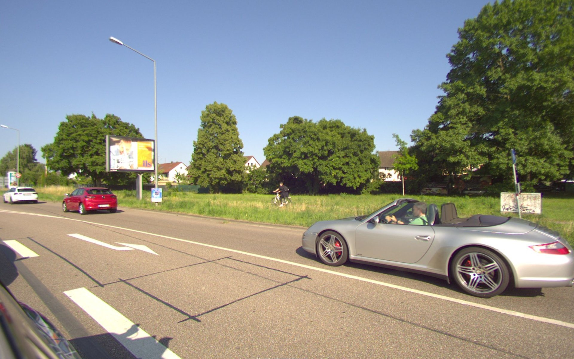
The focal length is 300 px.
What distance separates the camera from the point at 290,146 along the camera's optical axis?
3690 cm

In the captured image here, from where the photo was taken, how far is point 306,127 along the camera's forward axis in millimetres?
37142

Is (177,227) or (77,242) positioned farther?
(177,227)

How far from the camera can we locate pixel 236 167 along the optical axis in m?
47.7

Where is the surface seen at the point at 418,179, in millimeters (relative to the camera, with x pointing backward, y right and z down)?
(-41016, 18657, 157)

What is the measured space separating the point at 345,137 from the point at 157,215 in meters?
27.0

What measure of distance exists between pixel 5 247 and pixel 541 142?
3417cm

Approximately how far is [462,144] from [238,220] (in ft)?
84.4

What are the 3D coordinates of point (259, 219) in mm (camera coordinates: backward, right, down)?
(-12294, -936, 1639)

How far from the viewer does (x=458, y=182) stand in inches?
1661

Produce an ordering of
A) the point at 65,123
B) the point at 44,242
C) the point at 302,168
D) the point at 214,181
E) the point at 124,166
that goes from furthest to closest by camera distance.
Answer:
1. the point at 65,123
2. the point at 214,181
3. the point at 302,168
4. the point at 124,166
5. the point at 44,242

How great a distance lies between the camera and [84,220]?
13625 mm

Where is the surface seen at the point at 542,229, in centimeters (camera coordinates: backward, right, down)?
(-378, 329, 62)

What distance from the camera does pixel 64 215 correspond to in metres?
15.9

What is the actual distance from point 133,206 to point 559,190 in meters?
49.0

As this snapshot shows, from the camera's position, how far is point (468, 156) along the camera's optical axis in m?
29.8

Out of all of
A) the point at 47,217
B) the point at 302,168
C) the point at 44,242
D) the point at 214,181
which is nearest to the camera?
the point at 44,242

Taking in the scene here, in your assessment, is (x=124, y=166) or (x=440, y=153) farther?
(x=440, y=153)

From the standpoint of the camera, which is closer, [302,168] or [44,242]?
[44,242]

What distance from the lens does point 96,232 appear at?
32.1ft

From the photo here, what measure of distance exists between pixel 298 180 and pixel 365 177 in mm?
12258

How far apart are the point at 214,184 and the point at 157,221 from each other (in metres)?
34.2

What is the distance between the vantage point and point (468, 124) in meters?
31.9
